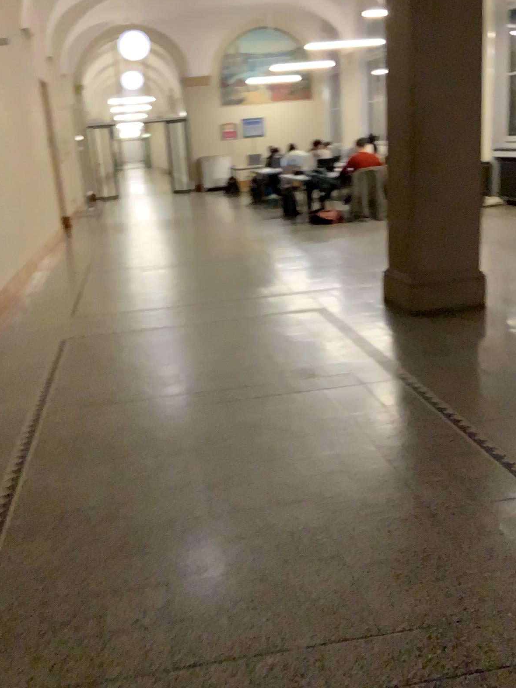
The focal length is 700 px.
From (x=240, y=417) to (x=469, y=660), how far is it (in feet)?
6.34

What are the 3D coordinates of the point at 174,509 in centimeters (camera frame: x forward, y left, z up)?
(280, 33, -66)

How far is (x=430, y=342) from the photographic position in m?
4.70

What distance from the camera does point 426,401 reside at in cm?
372

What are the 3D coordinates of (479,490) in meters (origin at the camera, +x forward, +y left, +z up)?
(2.80, -0.87, -0.58)

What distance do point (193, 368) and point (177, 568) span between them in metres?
2.17

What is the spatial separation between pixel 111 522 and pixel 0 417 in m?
1.49

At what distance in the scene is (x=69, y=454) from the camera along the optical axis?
3.36 meters

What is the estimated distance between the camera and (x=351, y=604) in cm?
217

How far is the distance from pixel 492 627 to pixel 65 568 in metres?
1.40

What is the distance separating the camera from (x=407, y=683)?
1854 mm

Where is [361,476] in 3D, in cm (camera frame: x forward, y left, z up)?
(297, -43, -56)

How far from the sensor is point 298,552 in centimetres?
246

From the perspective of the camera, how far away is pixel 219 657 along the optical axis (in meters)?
1.98

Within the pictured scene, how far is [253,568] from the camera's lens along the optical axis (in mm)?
2384

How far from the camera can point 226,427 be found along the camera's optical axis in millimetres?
3562
